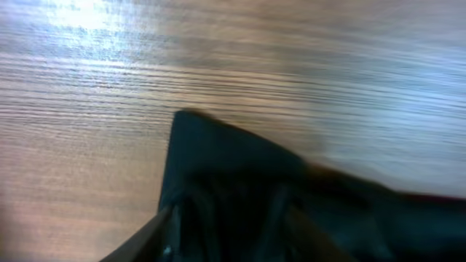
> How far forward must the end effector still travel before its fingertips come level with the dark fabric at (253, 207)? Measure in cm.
4.4
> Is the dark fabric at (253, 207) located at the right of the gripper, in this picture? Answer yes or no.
yes
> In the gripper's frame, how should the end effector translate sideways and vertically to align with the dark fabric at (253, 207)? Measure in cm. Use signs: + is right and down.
1.3, 3.8
